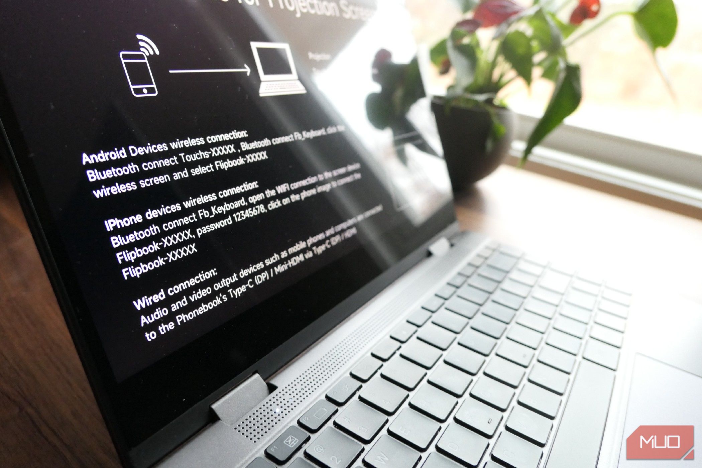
Estimate the true distance between point x=293, y=345 and the keyboard key at x=360, y=422.
It's about 4.2 centimetres.

Is the camera more than 10 centimetres away from the keyboard key at x=360, y=422? Reply YES or NO.
YES

10 centimetres — is point x=10, y=328 closer than that to the camera? Reply YES or NO.
NO

depth of point x=293, y=345
It's 20.4 centimetres away.

